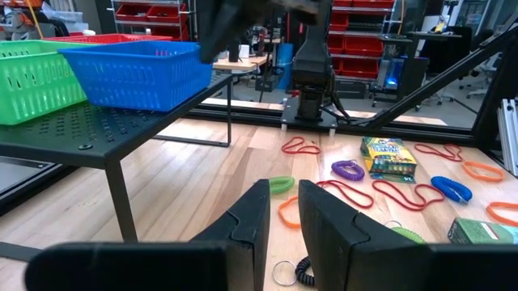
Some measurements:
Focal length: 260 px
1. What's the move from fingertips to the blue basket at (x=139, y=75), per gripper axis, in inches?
left 4.9 in, then up 1.4 in, then forward 6.1 in
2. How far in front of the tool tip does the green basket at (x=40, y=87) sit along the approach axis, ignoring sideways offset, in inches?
about 5.6 in
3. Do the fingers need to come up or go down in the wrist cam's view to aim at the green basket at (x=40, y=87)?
up
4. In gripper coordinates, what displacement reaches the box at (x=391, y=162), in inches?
right 8.0 in, then down 4.5 in, then forward 11.8 in
